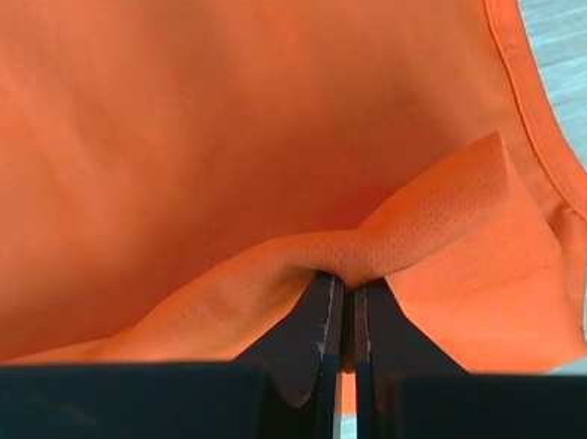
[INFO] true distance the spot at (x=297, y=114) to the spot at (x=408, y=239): 3 inches
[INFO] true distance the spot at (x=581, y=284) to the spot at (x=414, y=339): 7 inches
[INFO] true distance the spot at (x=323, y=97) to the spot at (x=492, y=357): 5 inches
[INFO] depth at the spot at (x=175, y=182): 9 inches
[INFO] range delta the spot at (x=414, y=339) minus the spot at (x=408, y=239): -2 inches
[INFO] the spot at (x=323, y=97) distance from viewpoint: 8 inches
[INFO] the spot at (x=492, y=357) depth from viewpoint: 9 inches
